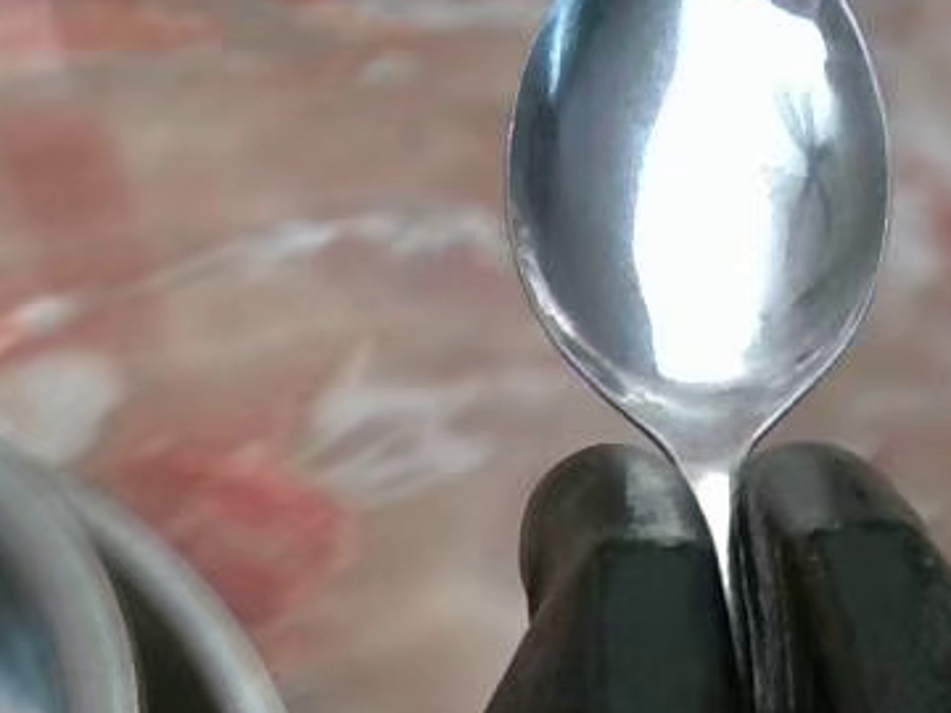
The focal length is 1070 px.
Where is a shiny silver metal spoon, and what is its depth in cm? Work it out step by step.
Position in the image: (698, 146)
Opposite edges: (511, 146), (865, 312)
Span in pixels = sqrt((865 - 511)^2 + (312 - 146)^2) = 391 px
Physical span: about 4.2 cm
Distance = focal length * physical span / span in pixels = 1070 * 4.2 / 391 = 11.5 cm
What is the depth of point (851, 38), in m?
0.114
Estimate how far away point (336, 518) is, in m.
0.196
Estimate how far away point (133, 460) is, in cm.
20.4
